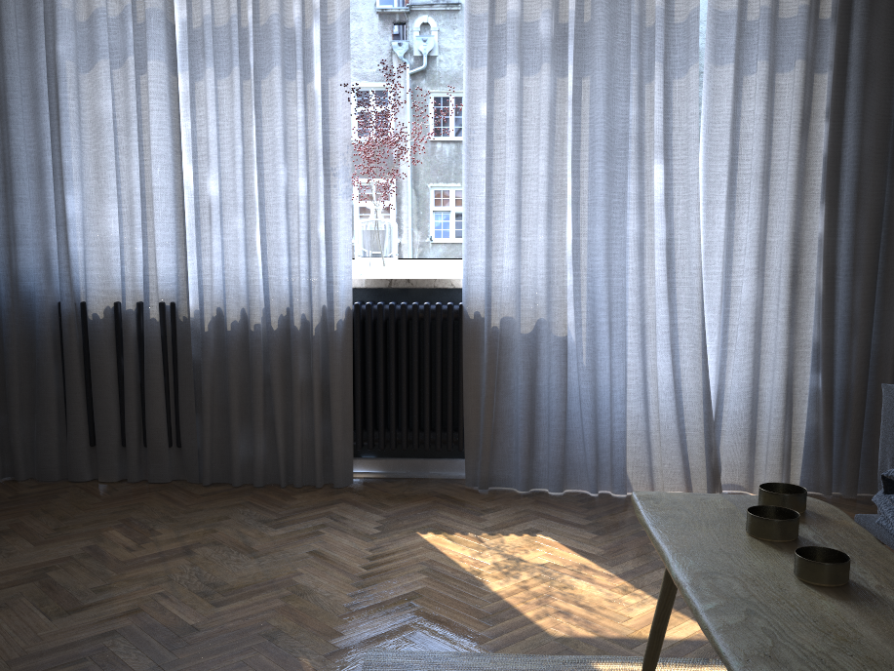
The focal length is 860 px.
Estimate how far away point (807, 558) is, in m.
1.209
